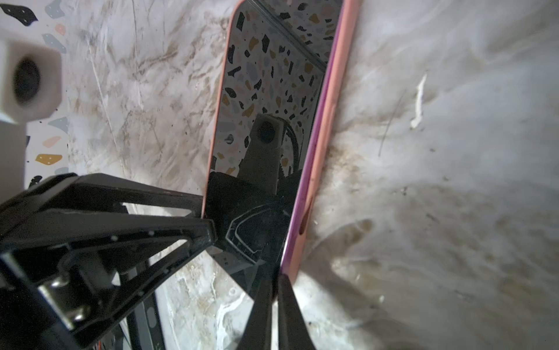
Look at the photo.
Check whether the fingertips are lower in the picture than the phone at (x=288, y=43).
Yes.
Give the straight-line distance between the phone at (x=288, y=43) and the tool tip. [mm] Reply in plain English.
Looks like 113 mm.
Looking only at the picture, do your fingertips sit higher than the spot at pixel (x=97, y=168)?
No.
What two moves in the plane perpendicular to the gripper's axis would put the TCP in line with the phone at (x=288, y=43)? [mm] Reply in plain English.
Go 8 mm to the right and 98 mm up.
